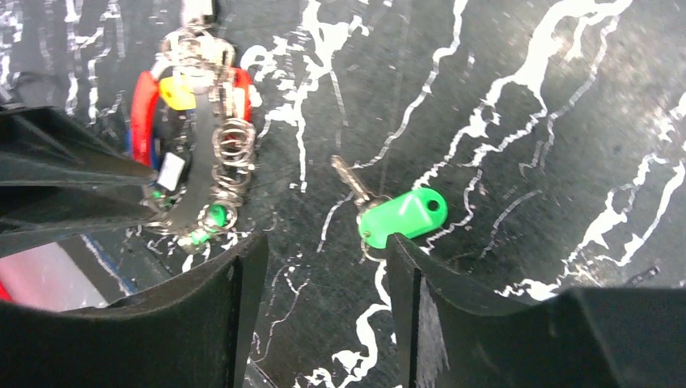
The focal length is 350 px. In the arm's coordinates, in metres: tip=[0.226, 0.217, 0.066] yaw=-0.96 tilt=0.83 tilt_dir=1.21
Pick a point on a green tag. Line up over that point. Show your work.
Green tag: pixel (412, 214)
Where the gripper would land: (371, 214)
Error right in the image ≈ 0.022 m
Error up in the image ≈ 0.003 m
Image right, in the arm's axes = (cos(yaw), sin(yaw)) = (cos(-0.96), sin(-0.96)) = (0.574, -0.819)
Image up, in the arm's axes = (-sin(yaw), cos(yaw)) = (0.819, 0.574)
Move = error right × image right + error up × image up = 0.022 × (0.574, -0.819) + 0.003 × (0.819, 0.574) = (0.015, -0.016) m
Goal = tip + move = (0.226, 0.217) + (0.015, -0.016) = (0.241, 0.201) m
Length of the move = √(0.015² + (-0.016)²) = 0.022 m
Lined up already (within 0.02 m)? 0.022 ≥ 0.02, so no
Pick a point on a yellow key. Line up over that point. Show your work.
Yellow key: pixel (177, 96)
Where the gripper would land: (371, 214)
Error right in the image ≈ -0.141 m
Error up in the image ≈ 0.066 m
Image right, in the arm's axes = (cos(yaw), sin(yaw)) = (cos(-0.96), sin(-0.96)) = (0.574, -0.819)
Image up, in the arm's axes = (-sin(yaw), cos(yaw)) = (0.819, 0.574)
Move = error right × image right + error up × image up = -0.141 × (0.574, -0.819) + 0.066 × (0.819, 0.574) = (-0.027, 0.153) m
Goal = tip + move = (0.226, 0.217) + (-0.027, 0.153) = (0.199, 0.370) m
Length of the move = √((-0.027)² + 0.153²) = 0.155 m
Lined up already (within 0.02 m)? 0.155 ≥ 0.02, so no
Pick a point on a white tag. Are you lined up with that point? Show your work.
White tag: pixel (172, 163)
Where the gripper would land: (371, 214)
Error right in the image ≈ -0.166 m
Error up in the image ≈ 0.017 m
Image right, in the arm's axes = (cos(yaw), sin(yaw)) = (cos(-0.96), sin(-0.96)) = (0.574, -0.819)
Image up, in the arm's axes = (-sin(yaw), cos(yaw)) = (0.819, 0.574)
Move = error right × image right + error up × image up = -0.166 × (0.574, -0.819) + 0.017 × (0.819, 0.574) = (-0.081, 0.146) m
Goal = tip + move = (0.226, 0.217) + (-0.081, 0.146) = (0.145, 0.363) m
Length of the move = √((-0.081)² + 0.146²) = 0.167 m
Lined up (within 0.02 m)? 0.167 ≥ 0.02, so no
